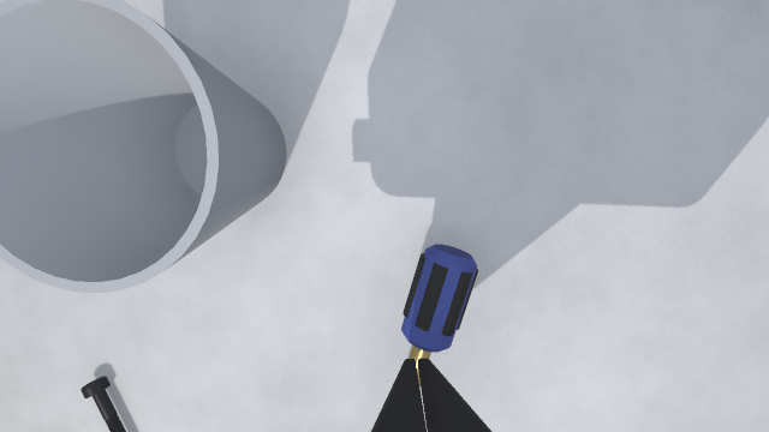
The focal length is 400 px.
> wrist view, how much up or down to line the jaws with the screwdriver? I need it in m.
Target offset 0.029 m up.
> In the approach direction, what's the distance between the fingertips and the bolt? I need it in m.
Approx. 0.029 m.
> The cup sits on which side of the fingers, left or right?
Going by the photo, left.
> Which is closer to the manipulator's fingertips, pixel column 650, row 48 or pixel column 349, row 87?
The answer is pixel column 349, row 87.
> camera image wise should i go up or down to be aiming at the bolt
Down, in its own frame.
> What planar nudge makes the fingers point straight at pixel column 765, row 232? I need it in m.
Just 0.146 m right and 0.054 m up.
